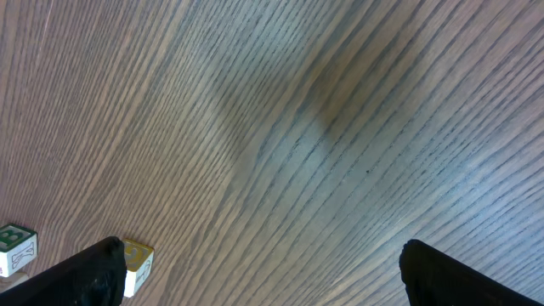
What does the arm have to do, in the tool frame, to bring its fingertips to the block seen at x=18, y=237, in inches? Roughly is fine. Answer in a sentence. Measured from the fingertips in the end effector's frame, the block seen at x=18, y=237 lies 9 inches left, 4 inches down and 5 inches forward.
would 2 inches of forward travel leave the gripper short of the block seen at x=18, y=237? yes
